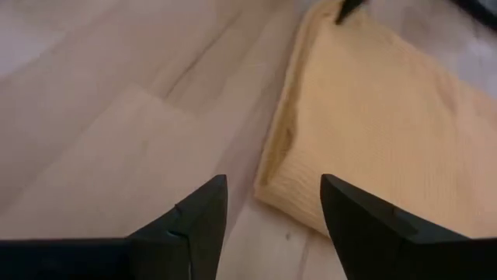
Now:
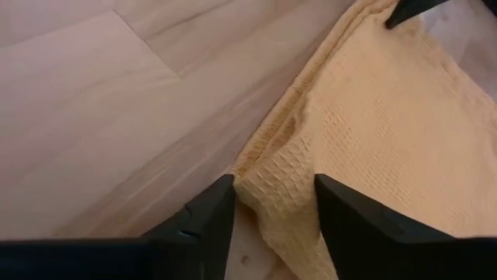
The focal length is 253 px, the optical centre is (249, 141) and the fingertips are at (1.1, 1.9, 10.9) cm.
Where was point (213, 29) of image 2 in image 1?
[208, 71]
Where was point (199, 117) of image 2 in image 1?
[224, 145]
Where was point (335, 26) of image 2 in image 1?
[301, 36]
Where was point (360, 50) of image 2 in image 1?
[327, 51]
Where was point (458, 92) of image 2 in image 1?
[405, 60]
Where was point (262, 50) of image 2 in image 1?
[251, 75]
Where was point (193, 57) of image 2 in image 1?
[202, 99]
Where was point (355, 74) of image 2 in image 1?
[329, 72]
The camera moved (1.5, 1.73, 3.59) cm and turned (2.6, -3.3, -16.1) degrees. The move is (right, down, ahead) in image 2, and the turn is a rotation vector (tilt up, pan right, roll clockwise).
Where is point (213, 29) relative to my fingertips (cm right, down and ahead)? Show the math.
Same point in image 1: (208, 71)
Lens distortion: small
With the camera's turn undone = (208, 71) rotated by (-2.6, 3.3, 16.1) degrees = (242, 77)
Disparity in y = 77 − 29 = 48 px
Pixels from centre = 77 − 141 = -64 px
Depth = (focal length × move down − pixels from centre × move ahead) / disparity = (253 × 1.73 − (-64) × 3.59) / 48 = (437.69 − (-229.76)) / 48 = 667.45 / 48 = 13.9 cm
Right of the camera = (x − centre x) × depth / focal length = (213 − 249) × 13.9 / 253 = -2.0 cm
Down from the camera = (y − centre y) × depth / focal length = (29 − 141) × 13.9 / 253 = -6.2 cm
Offset = (right, down, depth) − fingertips = (-2.0, -6.2, 13.9) − (1.1, 1.9, 10.9) = (-3.1, -8.1, 3.0) cm
Would closing now pinch that exact spot? no
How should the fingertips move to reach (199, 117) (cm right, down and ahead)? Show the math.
Same point in image 1: (224, 145)
Lens distortion: small
With the camera's turn undone = (224, 145) rotated by (-2.6, 3.3, 16.1) degrees = (237, 151)
Disparity in x = 237 − 199 = 38 px
Pixels from centre = 237 − 249 = -12 px
Depth = (focal length × move right − pixels from centre × move ahead) / disparity = (253 × 1.5 − (-12) × 3.59) / 38 = (379.5 − (-43.08)) / 38 = 422.58 / 38 = 11.1 cm
Right of the camera = (x − centre x) × depth / focal length = (199 − 249) × 11.1 / 253 = -2.2 cm
Down from the camera = (y − centre y) × depth / focal length = (117 − 141) × 11.1 / 253 = -1.1 cm
Offset = (right, down, depth) − fingertips = (-2.2, -1.1, 11.1) − (1.1, 1.9, 10.9) = (-3.3, -3.0, 0.2) cm
Would closing now pinch that exact spot? no
